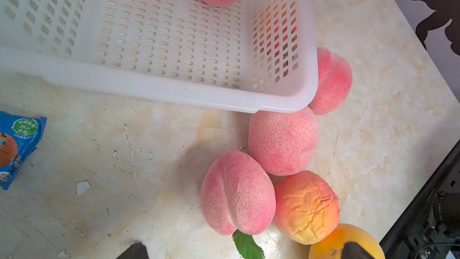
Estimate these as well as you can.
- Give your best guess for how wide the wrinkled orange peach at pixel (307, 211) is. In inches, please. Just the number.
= 2.7
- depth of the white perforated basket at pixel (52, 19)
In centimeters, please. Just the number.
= 18.7
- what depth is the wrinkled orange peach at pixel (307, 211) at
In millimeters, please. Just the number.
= 205
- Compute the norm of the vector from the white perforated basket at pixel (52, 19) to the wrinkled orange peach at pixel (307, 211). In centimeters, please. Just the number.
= 29.0
